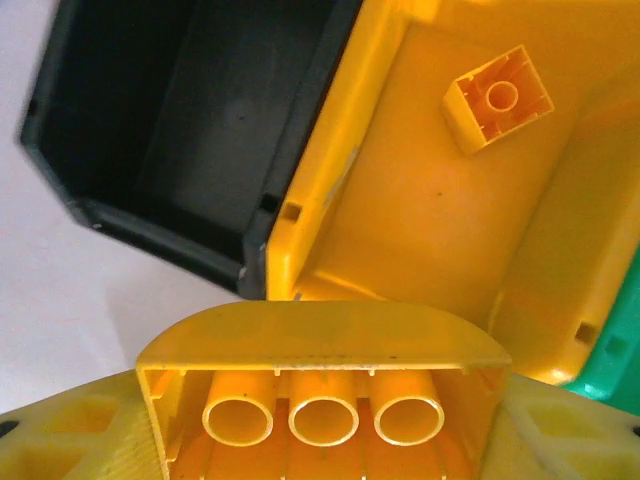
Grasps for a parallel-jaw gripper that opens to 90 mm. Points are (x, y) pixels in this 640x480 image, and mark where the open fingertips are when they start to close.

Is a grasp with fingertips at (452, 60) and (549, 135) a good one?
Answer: Yes

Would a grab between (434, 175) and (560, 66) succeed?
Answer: No

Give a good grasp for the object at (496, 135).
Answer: [[458, 56], [516, 164]]

